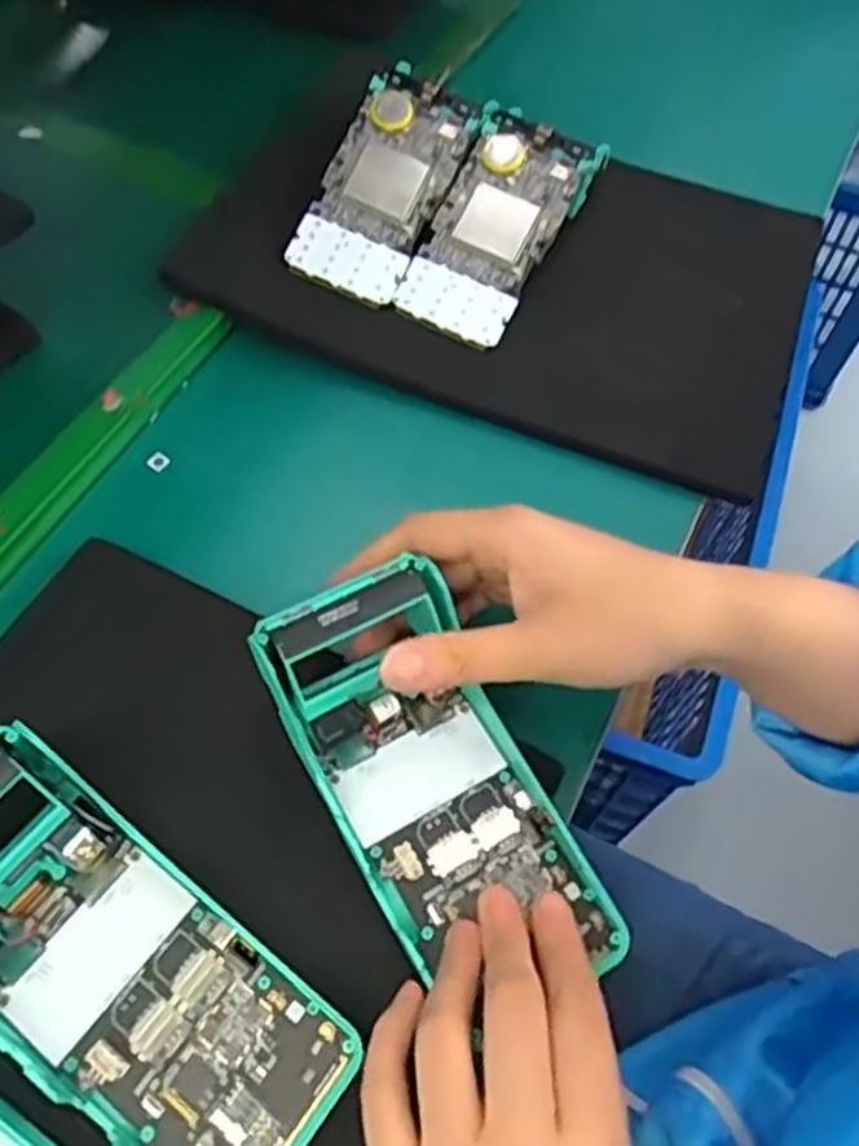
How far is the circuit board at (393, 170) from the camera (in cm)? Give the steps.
Opposite edges: (435, 84), (331, 289)
Physical size ~ 13.4 cm
Size in the image = sqrt((435 - 331)**2 + (289 - 84)**2) = 230 px
Focal length ~ 850 px
Distance from the camera = focal length * physical size / size in the image = 850 * 13.4 / 230 = 49.5 cm
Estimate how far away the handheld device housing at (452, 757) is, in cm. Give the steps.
Opposite edges: (384, 564), (599, 975)
Physical size ~ 17.3 cm
Size in the image = sqrt((599 - 384)**2 + (975 - 564)**2) = 464 px
Distance from the camera = focal length * physical size / size in the image = 850 * 17.3 / 464 = 31.7 cm
